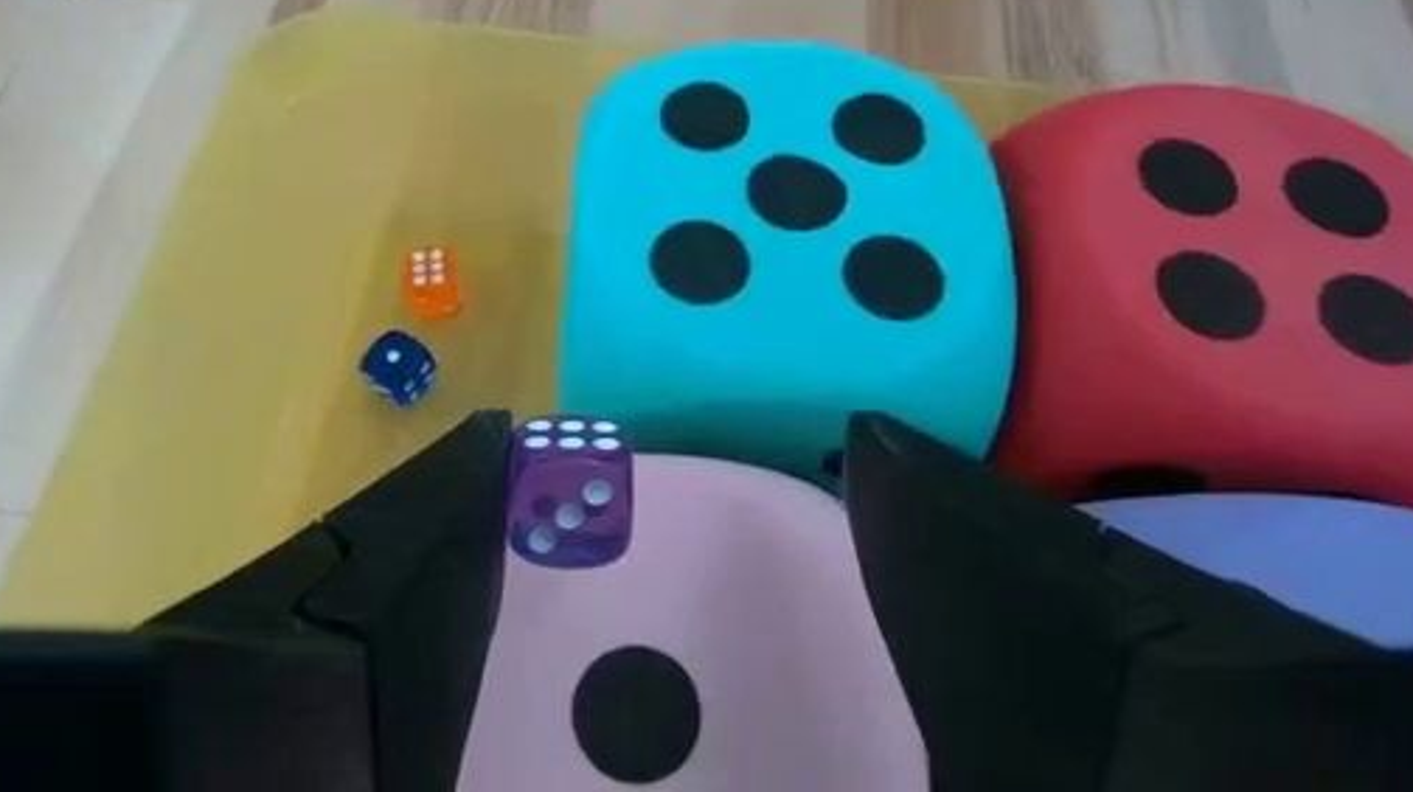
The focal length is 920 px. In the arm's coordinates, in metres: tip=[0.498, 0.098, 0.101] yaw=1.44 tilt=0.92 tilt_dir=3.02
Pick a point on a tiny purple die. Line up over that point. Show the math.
Tiny purple die: pixel (571, 450)
Going straight down, the gripper lands at: (670, 521)
Gap right in the image ≈ -0.013 m
Gap up in the image ≈ -0.002 m
Image right, in the arm's axes = (cos(yaw), sin(yaw)) = (cos(1.44), sin(1.44)) = (0.130, 0.991)
Image up, in the arm's axes = (-sin(yaw), cos(yaw)) = (-0.991, 0.130)
Move = gap right · image right + gap up · image up = -0.013 · (0.130, 0.991) + (-0.002) · (-0.991, 0.130) = (0.000, -0.013) m
Goal = tip + move = (0.498, 0.098) + (0.000, -0.013) = (0.498, 0.085) m
Distance to move = √(0.000² + (-0.013)²) = 0.013 m
Lined up before the move (within 0.02 m)? 0.013 < 0.02, so yes
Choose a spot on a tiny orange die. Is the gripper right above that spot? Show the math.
Tiny orange die: pixel (434, 282)
Going straight down, the gripper lands at: (670, 521)
Gap right in the image ≈ -0.052 m
Gap up in the image ≈ 0.083 m
Image right, in the arm's axes = (cos(yaw), sin(yaw)) = (cos(1.44), sin(1.44)) = (0.130, 0.991)
Image up, in the arm's axes = (-sin(yaw), cos(yaw)) = (-0.991, 0.130)
Move = gap right · image right + gap up · image up = -0.052 · (0.130, 0.991) + 0.083 · (-0.991, 0.130) = (-0.089, -0.041) m
Goal = tip + move = (0.498, 0.098) + (-0.089, -0.041) = (0.409, 0.057) m
Distance to move = √((-0.089)² + (-0.041)²) = 0.098 m
Lined up (within 0.02 m)? 0.098 ≥ 0.02, so no
